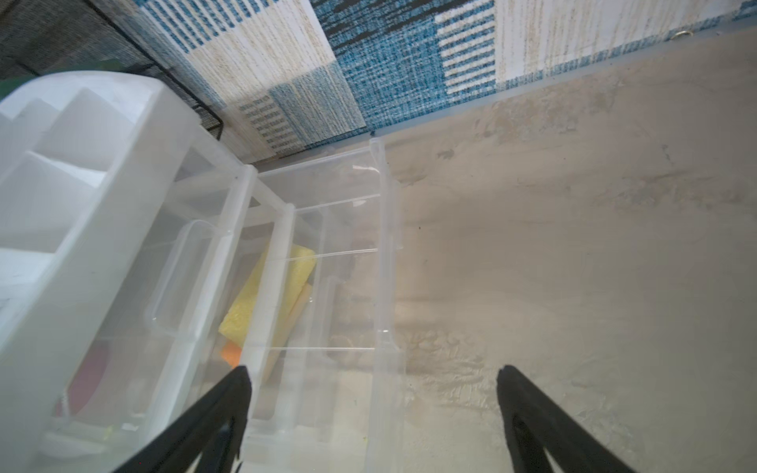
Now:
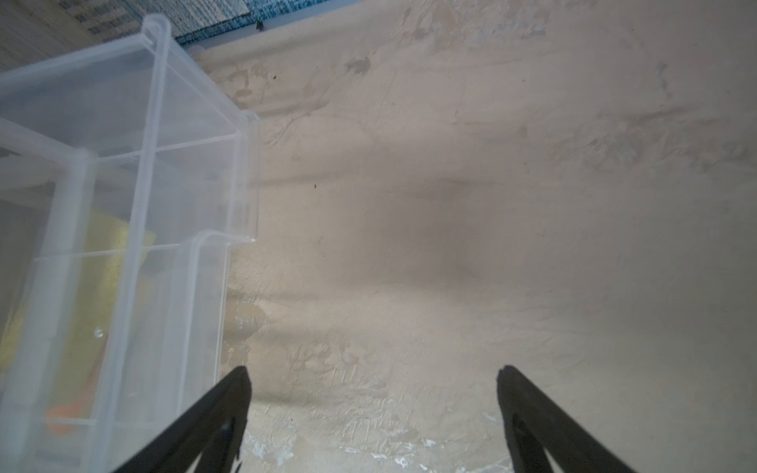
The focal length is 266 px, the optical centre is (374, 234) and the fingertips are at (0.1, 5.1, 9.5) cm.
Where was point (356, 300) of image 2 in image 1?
[454, 301]
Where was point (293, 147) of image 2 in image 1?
[402, 204]
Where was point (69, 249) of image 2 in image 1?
[285, 257]
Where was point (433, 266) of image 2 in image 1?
[508, 276]
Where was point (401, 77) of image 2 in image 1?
[477, 159]
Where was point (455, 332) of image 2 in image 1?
[531, 321]
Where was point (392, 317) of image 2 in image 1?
[482, 312]
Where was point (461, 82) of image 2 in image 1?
[519, 161]
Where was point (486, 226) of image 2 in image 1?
[546, 250]
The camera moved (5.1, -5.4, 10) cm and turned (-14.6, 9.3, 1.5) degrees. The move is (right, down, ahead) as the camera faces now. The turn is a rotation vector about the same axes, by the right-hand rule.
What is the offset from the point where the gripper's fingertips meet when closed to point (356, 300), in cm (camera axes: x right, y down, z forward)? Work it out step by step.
Same point in image 1: (454, 301)
Lens distortion: small
Corrected for the turn = (454, 301) rotated by (14.6, -9.3, -1.5) degrees = (408, 229)
Parallax in y = 229 - 300 = -71 px
Pixels from centre = 229 - 234 = -5 px
Depth = (focal length * move down - pixels from centre * move ahead) / parallax = (266 * (-5.4) - (-5) * 10) / (-71) = (-1436.4 - (-50)) / (-71) = -1386.4 / (-71) = 19.5 cm
Right of the camera ~ -1.3 cm
Down from the camera ~ 4.6 cm
Offset = (right, down, depth) - fingertips = (-1.3, 4.6, 19.5) - (0.1, 5.1, 9.5) = (-1.4, -0.5, 10.0) cm
If I closed now, would that point be between the fingertips? no
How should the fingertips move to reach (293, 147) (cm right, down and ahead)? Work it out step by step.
Same point in image 1: (402, 204)
Lens distortion: small
Corrected for the turn = (402, 204) rotated by (14.6, -9.3, -1.5) degrees = (357, 132)
Parallax in x = 357 - 293 = 64 px
Pixels from centre = 357 - 374 = -17 px
Depth = (focal length * move right - pixels from centre * move ahead) / parallax = (266 * 5.1 - (-17) * 10) / 64 = (1356.6 - (-170)) / 64 = 1526.6 / 64 = 23.9 cm
Right of the camera ~ -7.3 cm
Down from the camera ~ -7.3 cm
Offset = (right, down, depth) - fingertips = (-7.3, -7.3, 23.9) - (0.1, 5.1, 9.5) = (-7.4, -12.4, 14.4) cm
If I closed now, would that point be between the fingertips? no
